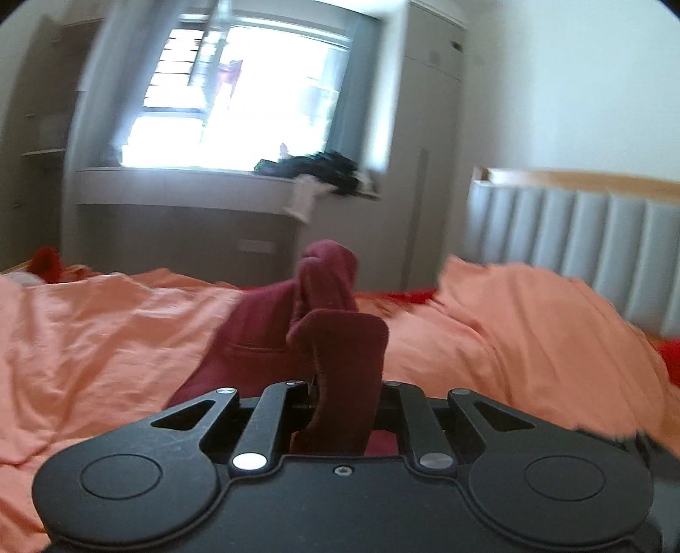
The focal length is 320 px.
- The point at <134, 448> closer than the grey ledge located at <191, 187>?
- Yes.
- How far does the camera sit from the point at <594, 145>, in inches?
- About 41 in.
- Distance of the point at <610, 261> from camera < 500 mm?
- No.
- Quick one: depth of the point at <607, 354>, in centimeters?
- Its depth is about 46 cm.
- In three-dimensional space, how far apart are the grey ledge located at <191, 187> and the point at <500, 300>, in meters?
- About 1.55 m apart.
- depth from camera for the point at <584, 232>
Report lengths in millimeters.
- 937 mm or so.
